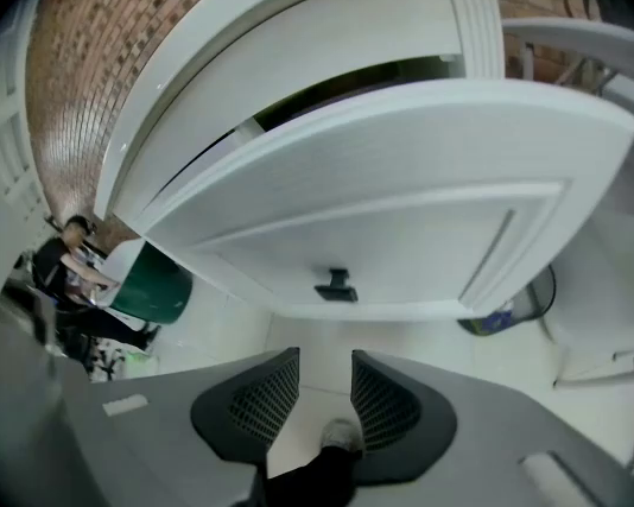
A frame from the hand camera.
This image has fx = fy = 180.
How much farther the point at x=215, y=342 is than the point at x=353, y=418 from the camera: 47.0 cm.
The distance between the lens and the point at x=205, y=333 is 102.4 cm.
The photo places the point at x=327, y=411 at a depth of 52.3 cm.
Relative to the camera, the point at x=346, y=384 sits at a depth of 55.2 cm.
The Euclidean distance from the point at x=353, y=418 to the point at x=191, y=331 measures 121.9 cm.
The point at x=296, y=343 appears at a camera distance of 71.8 cm.
